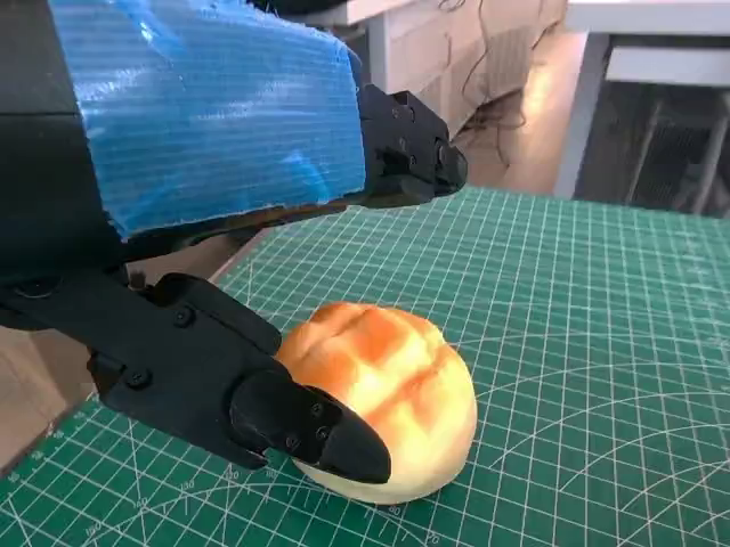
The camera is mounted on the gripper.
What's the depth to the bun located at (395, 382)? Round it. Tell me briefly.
The distance from the camera to the bun located at (395, 382) is 14 cm.
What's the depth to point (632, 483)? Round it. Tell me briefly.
The distance from the camera to point (632, 483) is 15 cm.
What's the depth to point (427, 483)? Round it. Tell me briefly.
The distance from the camera to point (427, 483) is 14 cm.
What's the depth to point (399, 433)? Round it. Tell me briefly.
The distance from the camera to point (399, 433) is 13 cm.
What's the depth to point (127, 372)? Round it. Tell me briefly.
The distance from the camera to point (127, 372) is 7 cm.
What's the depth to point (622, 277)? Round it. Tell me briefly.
The distance from the camera to point (622, 277) is 25 cm.
